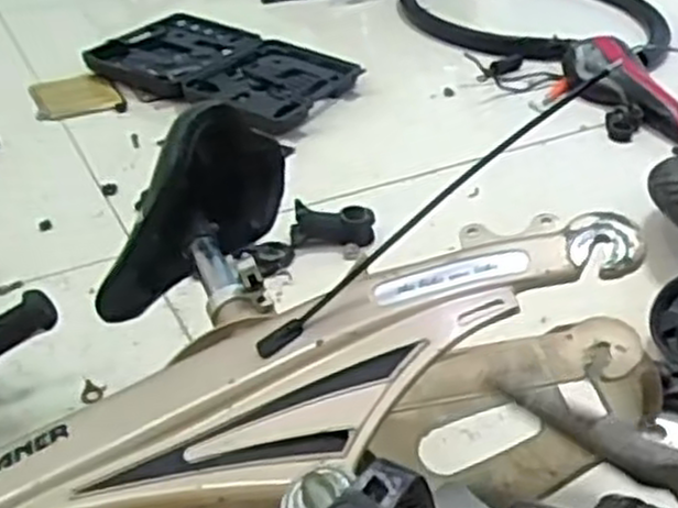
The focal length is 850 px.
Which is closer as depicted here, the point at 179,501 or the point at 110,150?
the point at 179,501

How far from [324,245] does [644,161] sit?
0.53 m

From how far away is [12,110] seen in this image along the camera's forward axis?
1.24 m

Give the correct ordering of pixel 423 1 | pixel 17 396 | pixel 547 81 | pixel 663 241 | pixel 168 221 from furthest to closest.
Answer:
pixel 423 1 > pixel 547 81 > pixel 663 241 > pixel 17 396 > pixel 168 221

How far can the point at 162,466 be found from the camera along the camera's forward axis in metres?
0.56

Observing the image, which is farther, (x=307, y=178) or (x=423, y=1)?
(x=423, y=1)

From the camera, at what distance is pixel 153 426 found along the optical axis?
0.58 m

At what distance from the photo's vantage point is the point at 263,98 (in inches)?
50.30

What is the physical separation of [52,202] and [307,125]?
14.92 inches

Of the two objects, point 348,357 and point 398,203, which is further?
point 398,203

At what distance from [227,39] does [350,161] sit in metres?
0.41

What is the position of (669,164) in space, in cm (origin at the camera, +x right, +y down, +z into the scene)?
(41.3, -11.1, 103.3)

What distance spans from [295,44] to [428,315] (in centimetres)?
100.3

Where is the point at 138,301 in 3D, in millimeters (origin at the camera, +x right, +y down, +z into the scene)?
(-171, 40, 744)

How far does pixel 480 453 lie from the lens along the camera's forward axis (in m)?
0.79

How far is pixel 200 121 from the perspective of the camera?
2.319ft

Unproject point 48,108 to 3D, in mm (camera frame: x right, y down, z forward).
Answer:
(-423, -215, 1254)

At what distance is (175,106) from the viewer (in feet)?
4.17

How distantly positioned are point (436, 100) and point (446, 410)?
805mm

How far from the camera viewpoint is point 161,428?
22.71 inches

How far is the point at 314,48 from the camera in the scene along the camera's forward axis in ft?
4.75

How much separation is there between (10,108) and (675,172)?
3.033 feet

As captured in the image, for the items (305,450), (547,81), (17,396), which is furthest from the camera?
(547,81)
